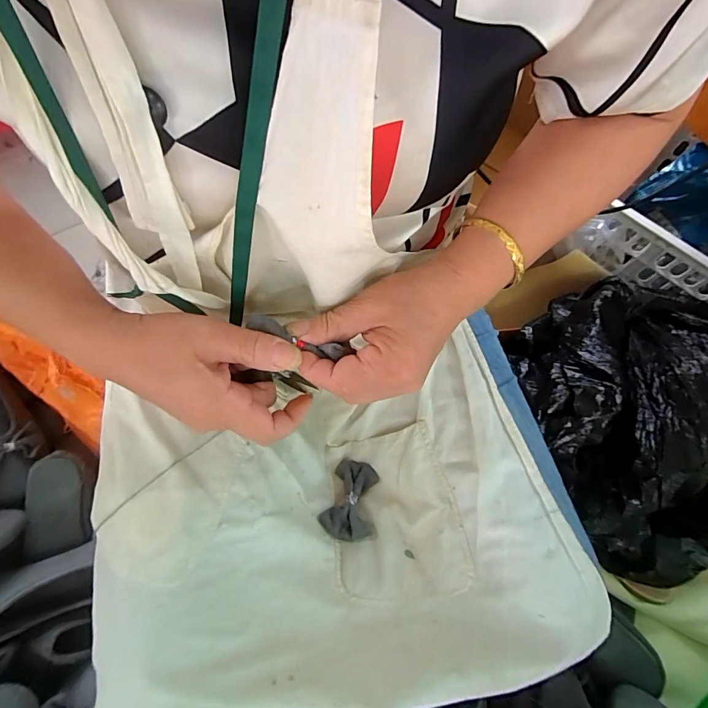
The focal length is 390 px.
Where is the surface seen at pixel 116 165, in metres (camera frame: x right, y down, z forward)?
(-0.109, -0.087, 0.179)

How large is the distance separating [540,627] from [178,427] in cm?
32.3

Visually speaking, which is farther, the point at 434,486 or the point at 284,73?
the point at 434,486

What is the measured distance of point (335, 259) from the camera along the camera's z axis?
0.20 metres

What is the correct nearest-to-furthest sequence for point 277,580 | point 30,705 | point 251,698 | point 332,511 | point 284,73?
point 284,73
point 251,698
point 277,580
point 332,511
point 30,705

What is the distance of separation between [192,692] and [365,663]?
0.12 meters

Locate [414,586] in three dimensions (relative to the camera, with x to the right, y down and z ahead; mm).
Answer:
(52, 202, 337)

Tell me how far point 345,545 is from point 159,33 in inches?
14.70

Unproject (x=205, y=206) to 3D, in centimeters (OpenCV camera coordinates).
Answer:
(-7.8, -7.7, 20.3)

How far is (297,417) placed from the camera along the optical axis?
27.2 cm

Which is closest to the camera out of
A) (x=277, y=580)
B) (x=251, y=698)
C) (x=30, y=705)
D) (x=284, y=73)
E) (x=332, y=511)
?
(x=284, y=73)

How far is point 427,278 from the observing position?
0.26 m

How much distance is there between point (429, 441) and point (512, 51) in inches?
11.03

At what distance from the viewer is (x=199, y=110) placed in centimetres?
16.5

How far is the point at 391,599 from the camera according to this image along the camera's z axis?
0.33 metres

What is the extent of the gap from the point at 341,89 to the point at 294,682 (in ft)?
1.19

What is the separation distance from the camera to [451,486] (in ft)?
1.12

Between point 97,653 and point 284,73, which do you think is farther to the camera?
point 97,653

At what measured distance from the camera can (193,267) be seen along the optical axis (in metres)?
0.24

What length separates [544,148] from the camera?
0.856ft

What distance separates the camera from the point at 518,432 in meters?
0.34

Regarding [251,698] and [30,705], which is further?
[30,705]

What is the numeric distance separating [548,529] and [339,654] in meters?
0.19
